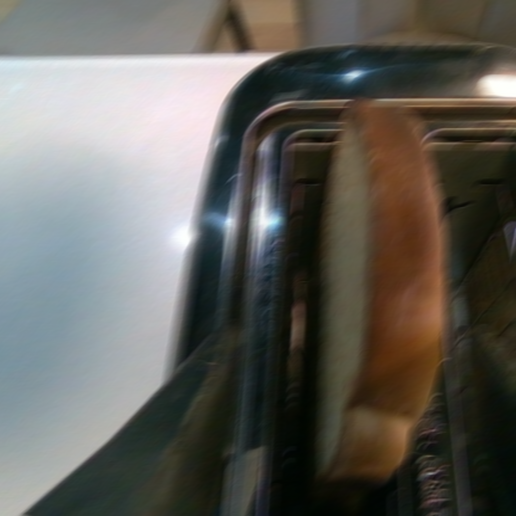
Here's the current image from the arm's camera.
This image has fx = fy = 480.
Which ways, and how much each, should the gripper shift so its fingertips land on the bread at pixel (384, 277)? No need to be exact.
1 cm to the right; 1 cm up; 1 cm forward
